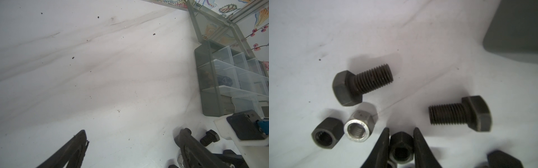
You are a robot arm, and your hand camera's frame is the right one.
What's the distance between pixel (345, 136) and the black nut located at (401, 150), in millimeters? Approx. 62mm.
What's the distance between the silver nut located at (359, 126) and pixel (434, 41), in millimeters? Approx. 97mm.
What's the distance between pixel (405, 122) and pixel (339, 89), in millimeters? Approx. 64mm.
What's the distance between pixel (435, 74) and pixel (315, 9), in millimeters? Approx. 105mm.
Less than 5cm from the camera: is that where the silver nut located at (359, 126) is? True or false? False.
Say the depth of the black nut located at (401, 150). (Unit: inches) Approx. 3.5in.
